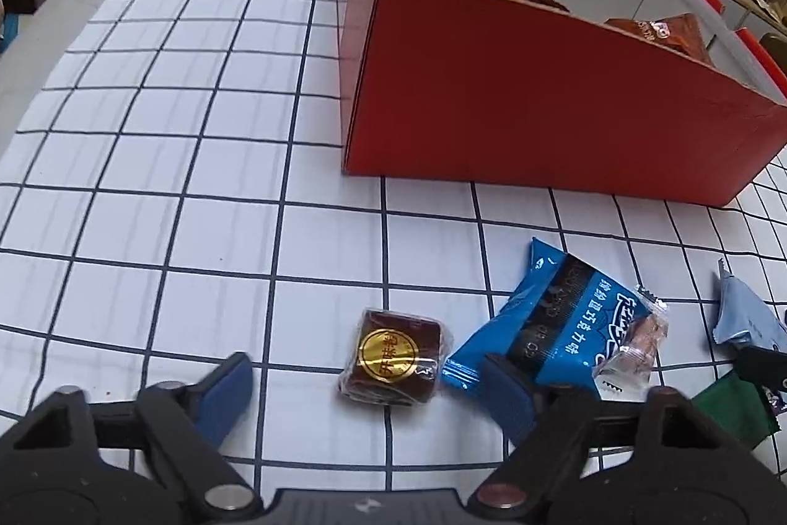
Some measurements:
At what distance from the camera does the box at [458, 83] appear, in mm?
172 millimeters

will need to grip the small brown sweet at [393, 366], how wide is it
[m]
0.029 meters

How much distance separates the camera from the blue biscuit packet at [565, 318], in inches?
6.6 inches

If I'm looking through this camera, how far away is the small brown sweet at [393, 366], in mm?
150 millimeters

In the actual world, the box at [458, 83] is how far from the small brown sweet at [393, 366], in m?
0.110 meters

